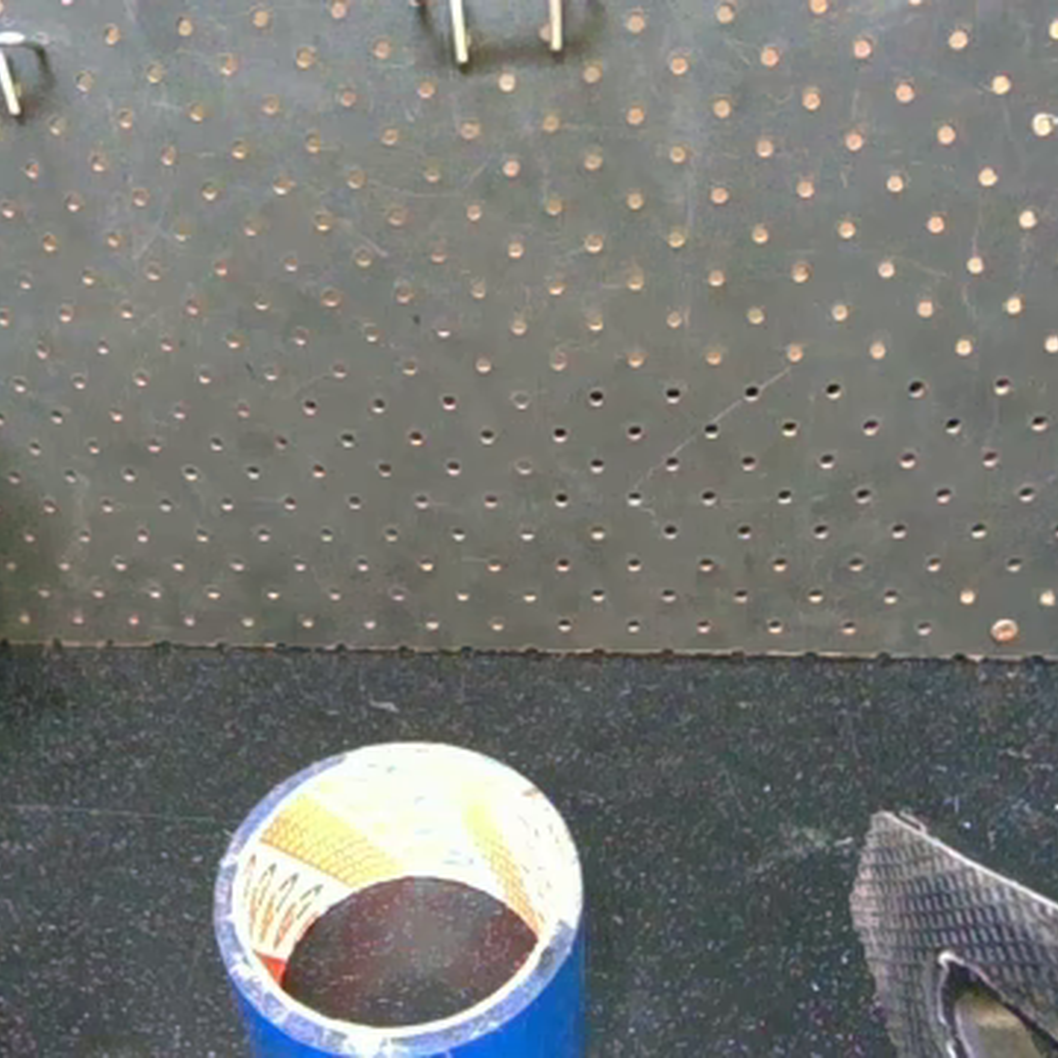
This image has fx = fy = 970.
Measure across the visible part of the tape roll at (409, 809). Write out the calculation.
Actual size ≈ 8.4 cm
Opposite edges: (216, 900), (580, 900)
Apparent size = 580 - 216 = 364 px
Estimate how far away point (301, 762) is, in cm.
33.9
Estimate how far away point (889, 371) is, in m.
0.306
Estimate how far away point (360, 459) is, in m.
0.356
